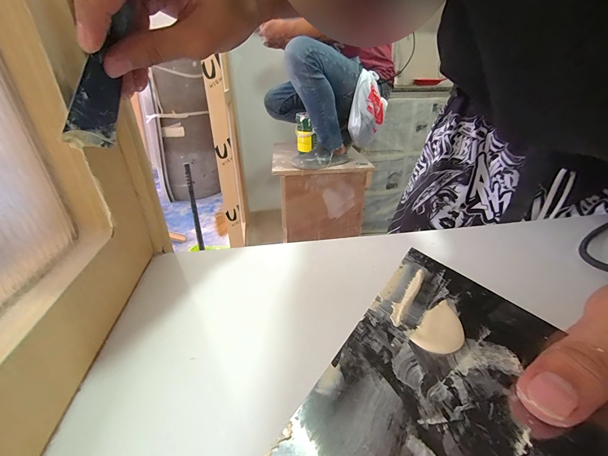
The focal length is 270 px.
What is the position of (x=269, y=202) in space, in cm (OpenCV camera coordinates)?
(-29.5, -21.9, 231.9)

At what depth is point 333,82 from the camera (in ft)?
3.472

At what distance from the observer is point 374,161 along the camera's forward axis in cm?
172.9

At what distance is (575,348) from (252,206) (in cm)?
238.6

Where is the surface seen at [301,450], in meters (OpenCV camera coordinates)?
(-0.001, 0.061, 0.074)

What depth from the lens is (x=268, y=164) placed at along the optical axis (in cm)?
224.6

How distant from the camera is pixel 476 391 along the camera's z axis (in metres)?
0.098

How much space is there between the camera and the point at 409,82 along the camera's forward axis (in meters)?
2.091

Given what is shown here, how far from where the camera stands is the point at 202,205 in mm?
2547

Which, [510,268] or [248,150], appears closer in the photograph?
[510,268]

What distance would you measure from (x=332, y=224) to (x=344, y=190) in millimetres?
197

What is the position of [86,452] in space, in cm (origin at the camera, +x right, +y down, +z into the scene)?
(-10.3, 10.6, 12.8)

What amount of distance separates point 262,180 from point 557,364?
7.155ft

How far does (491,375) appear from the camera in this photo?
0.104 meters

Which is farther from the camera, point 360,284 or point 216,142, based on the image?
point 216,142

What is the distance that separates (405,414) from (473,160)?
46.8 cm

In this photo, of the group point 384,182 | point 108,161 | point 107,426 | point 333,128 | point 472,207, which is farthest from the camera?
point 384,182

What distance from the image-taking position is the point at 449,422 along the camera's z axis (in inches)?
3.42

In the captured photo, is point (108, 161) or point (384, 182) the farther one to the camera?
point (384, 182)

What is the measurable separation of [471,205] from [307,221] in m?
0.917

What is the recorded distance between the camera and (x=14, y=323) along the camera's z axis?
0.411 ft

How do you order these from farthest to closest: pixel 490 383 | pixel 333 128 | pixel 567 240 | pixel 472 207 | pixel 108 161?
1. pixel 333 128
2. pixel 472 207
3. pixel 567 240
4. pixel 108 161
5. pixel 490 383

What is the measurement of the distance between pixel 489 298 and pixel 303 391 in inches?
4.48
